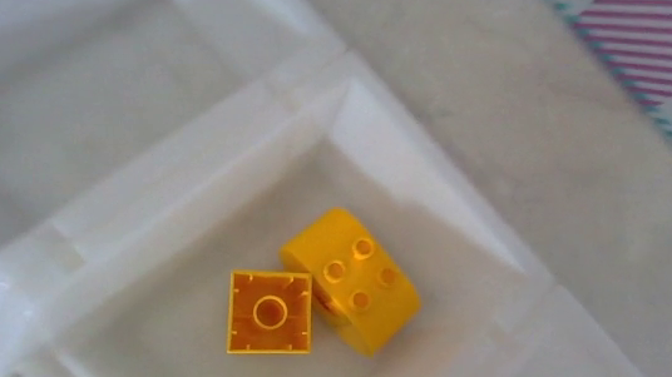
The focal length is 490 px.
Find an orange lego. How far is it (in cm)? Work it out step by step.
Location: (268, 303)
Edges: (229, 311), (310, 313)
Span in pixels = √((310 − 229)² + (313 − 311)²) = 81 px
Actual span ≈ 3.2 cm
Distance from the camera = focal length × actual span ÷ span in pixels = 490 × 3.2 ÷ 81 = 19.4 cm
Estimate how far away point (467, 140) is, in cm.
29.0
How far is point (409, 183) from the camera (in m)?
0.20
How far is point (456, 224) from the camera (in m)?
0.20
